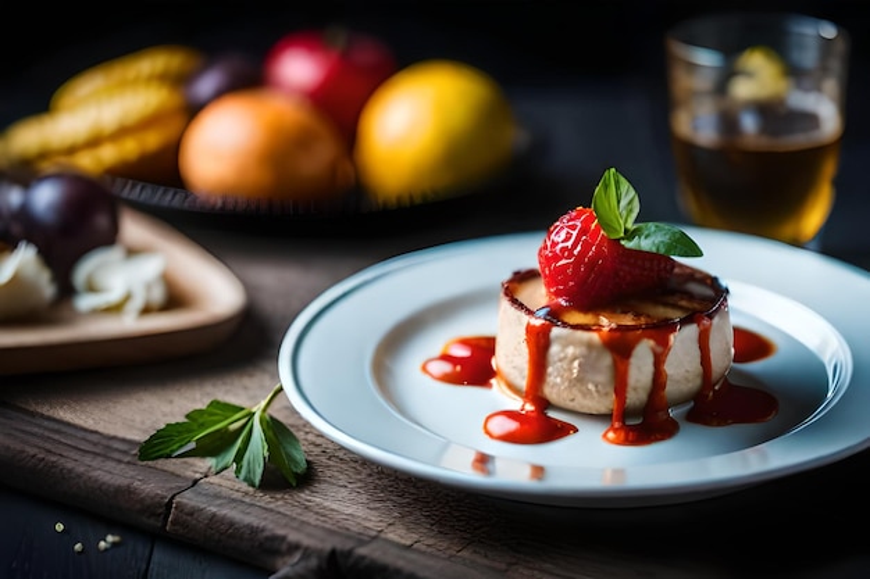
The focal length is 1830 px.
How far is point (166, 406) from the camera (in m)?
0.628
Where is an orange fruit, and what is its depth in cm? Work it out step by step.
Position in the image: (264, 149)
Opposite edges: (181, 140), (350, 158)
Apparent span = √((350 - 181)² + (158 - 140)²) = 170 px
Physical span ≈ 7.3 cm
Depth = focal length × physical span / apparent span = 1830 × 7.3 / 170 = 78.6 cm
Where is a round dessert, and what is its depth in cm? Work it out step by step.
Position in the image: (613, 322)
Opposite edges: (610, 170), (616, 442)
Apparent span = √((616 - 610)² + (442 - 170)²) = 272 px
Physical span ≈ 8.6 cm
Depth = focal length × physical span / apparent span = 1830 × 8.6 / 272 = 57.9 cm
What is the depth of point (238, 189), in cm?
78.3
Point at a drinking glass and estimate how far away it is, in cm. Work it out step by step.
Position in the image: (758, 121)
Opposite edges: (749, 13), (766, 235)
Apparent span = √((766 - 749)² + (235 - 13)²) = 223 px
Physical span ≈ 9.0 cm
Depth = focal length × physical span / apparent span = 1830 × 9.0 / 223 = 73.9 cm
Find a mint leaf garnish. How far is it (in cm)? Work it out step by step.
Position in the image: (232, 440)
Opposite edges: (145, 440), (300, 447)
Apparent span = √((300 - 145)² + (447 - 440)²) = 155 px
Physical span ≈ 5.0 cm
Depth = focal length × physical span / apparent span = 1830 × 5.0 / 155 = 59.0 cm
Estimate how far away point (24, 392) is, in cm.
63.9
